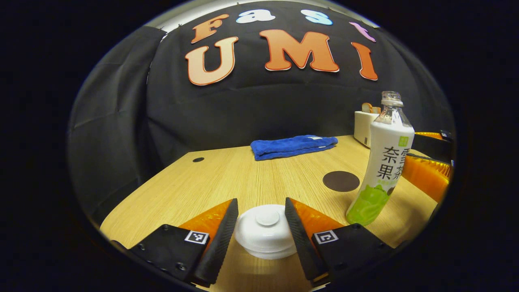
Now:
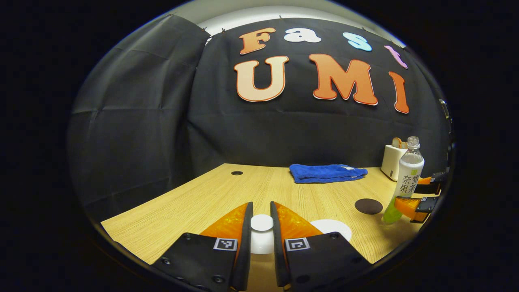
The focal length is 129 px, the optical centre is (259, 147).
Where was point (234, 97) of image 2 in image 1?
[187, 85]
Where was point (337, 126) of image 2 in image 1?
[295, 97]
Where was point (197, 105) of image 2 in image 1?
[154, 100]
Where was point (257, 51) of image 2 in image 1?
[208, 37]
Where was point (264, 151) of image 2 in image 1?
[223, 133]
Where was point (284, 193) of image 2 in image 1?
[242, 173]
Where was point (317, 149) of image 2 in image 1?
[278, 124]
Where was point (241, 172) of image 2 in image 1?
[203, 158]
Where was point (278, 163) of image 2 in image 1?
[241, 143]
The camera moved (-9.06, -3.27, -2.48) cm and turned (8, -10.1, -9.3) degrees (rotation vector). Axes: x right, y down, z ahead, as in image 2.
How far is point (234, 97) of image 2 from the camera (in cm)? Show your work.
Same point in image 1: (187, 85)
Lens distortion: too large to triangulate
Depth by eye ~ 70.1 cm
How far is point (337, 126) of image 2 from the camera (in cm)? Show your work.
Same point in image 1: (295, 97)
Lens distortion: too large to triangulate
Depth by eye ~ 56.0 cm
